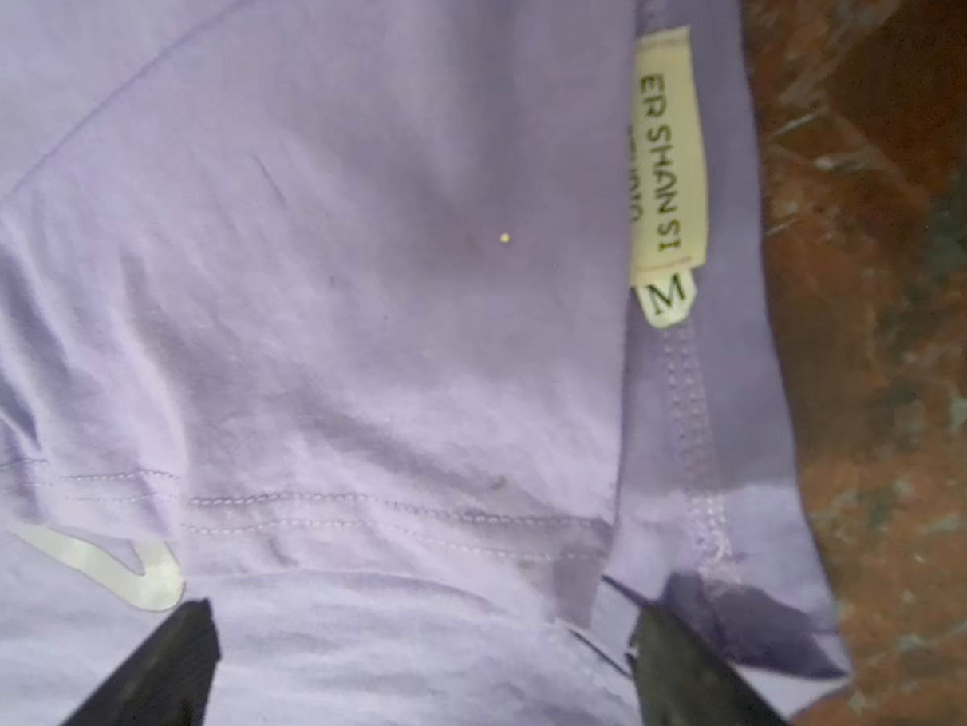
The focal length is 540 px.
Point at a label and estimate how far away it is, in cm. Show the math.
Position in the image: (668, 177)
Edges: (631, 177), (706, 176)
Span in the image = sqrt((706 - 631)**2 + (177 - 176)**2) = 75 px
Physical span ~ 1.3 cm
Depth = focal length * physical span / span in the image = 540 * 1.3 / 75 = 9.4 cm
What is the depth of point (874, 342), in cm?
10.1
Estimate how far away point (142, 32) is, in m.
0.113
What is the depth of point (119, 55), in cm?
11.6
